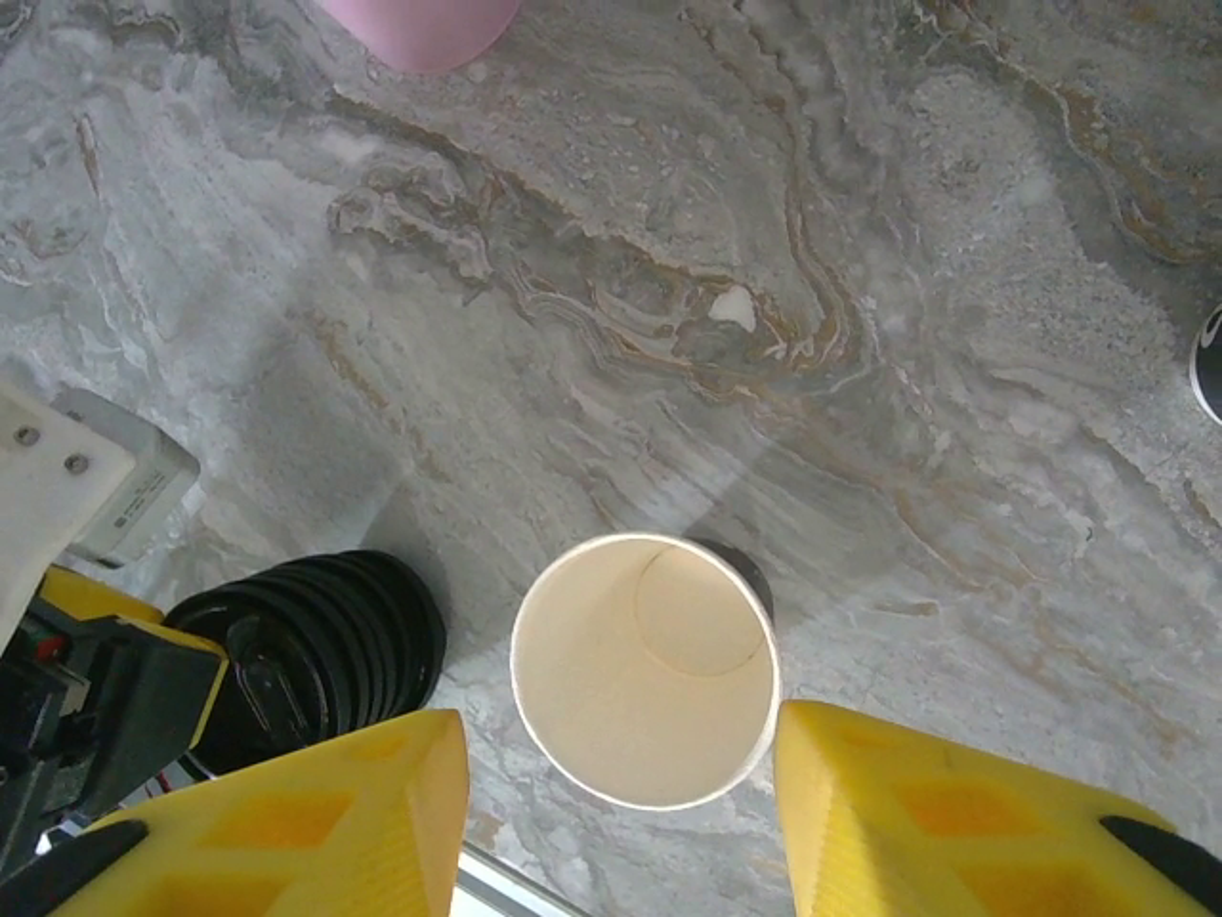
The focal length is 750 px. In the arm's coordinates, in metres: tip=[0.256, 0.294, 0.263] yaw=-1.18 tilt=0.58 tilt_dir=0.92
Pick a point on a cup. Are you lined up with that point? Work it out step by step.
Cup: at (642, 648)
Where the gripper would land: (796, 565)
Offset right in the picture ≈ -0.070 m
Offset up in the picture ≈ -0.038 m
Picture right, in the arm's axes = (cos(yaw), sin(yaw)) = (cos(-1.18), sin(-1.18)) = (0.381, -0.925)
Picture up, in the arm's axes = (-sin(yaw), cos(yaw)) = (0.925, 0.381)
Move = offset right × picture right + offset up × picture up = -0.070 × (0.381, -0.925) + (-0.038) × (0.925, 0.381) = (-0.062, 0.050) m
New position = tip + move = (0.256, 0.294) + (-0.062, 0.050) = (0.194, 0.344) m
Distance to move = √((-0.062)² + 0.050²) = 0.080 m
Lined up (within 0.02 m)? 0.080 ≥ 0.02, so no
